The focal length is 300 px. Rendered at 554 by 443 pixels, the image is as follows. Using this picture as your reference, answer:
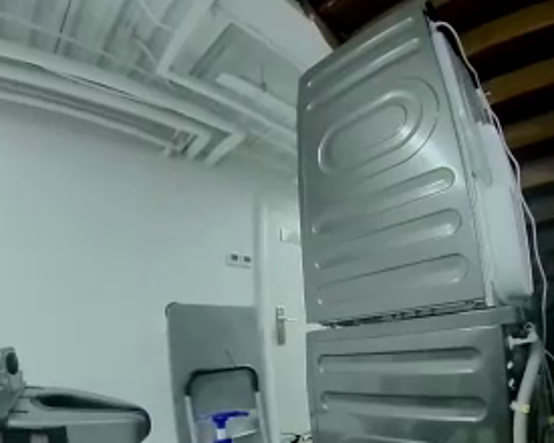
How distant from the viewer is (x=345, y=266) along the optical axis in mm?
711

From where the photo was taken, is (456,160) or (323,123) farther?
(323,123)

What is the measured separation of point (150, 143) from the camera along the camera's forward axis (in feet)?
7.618

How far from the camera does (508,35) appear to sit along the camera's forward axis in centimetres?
110.5

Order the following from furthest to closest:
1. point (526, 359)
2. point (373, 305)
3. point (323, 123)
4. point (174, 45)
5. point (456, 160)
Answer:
point (174, 45) > point (323, 123) > point (373, 305) > point (456, 160) > point (526, 359)

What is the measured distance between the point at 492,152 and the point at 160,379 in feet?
6.747

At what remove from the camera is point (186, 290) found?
2119mm

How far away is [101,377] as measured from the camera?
159.6 centimetres

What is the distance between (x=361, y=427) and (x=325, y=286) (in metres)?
0.356

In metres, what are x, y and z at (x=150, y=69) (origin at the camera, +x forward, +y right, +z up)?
(2.052, -0.853, 1.010)

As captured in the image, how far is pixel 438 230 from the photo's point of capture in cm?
54.8

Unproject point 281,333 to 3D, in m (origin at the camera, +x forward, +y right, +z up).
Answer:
(2.428, 0.007, -0.907)

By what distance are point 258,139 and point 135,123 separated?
3.121 feet

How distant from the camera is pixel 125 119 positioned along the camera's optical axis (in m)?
2.133

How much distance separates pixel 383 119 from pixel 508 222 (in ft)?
1.272

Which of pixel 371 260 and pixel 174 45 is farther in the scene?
pixel 174 45

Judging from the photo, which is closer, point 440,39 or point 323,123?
point 440,39

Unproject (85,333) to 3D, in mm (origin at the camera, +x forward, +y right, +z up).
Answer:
(1655, -1140, -572)

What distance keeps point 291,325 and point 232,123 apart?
5.344 ft

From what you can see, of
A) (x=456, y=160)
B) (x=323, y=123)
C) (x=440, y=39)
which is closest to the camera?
(x=456, y=160)

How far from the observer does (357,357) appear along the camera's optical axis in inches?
24.42

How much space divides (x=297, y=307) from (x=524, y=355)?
2.317m

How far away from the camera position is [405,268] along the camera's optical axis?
0.583m
